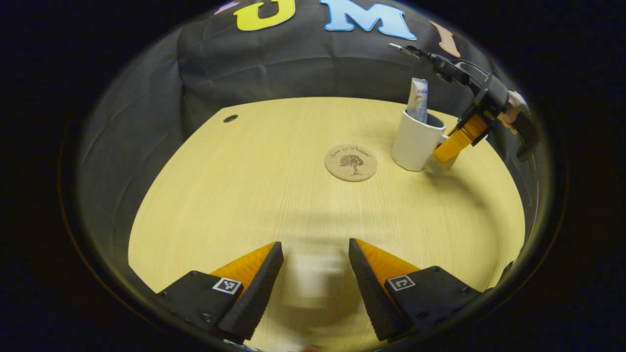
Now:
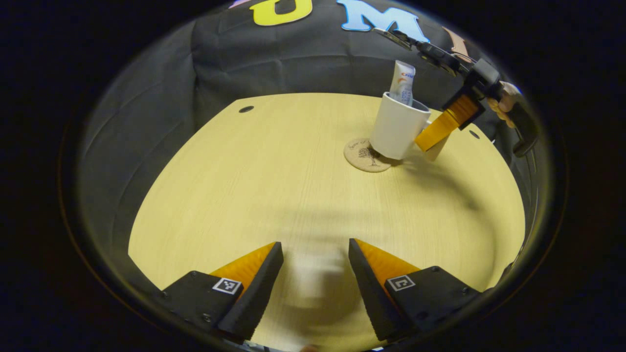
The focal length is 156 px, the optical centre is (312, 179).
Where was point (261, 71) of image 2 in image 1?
[244, 77]
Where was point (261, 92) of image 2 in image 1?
[246, 99]
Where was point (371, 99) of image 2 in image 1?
[355, 102]
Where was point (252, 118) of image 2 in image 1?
[236, 127]
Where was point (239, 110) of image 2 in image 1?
[224, 120]
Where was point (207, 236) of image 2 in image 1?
[204, 260]
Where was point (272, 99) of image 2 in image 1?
[256, 105]
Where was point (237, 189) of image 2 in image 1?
[228, 208]
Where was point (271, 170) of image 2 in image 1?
[262, 185]
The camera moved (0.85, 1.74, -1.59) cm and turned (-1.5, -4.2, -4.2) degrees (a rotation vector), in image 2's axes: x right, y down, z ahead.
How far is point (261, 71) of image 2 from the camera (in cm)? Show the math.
In image 1: (244, 77)
Lens distortion: too large to triangulate
Depth by eye ≈ 55.5 cm
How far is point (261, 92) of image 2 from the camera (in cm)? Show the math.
In image 1: (246, 99)
Lens distortion: too large to triangulate
Depth by eye ≈ 64.3 cm
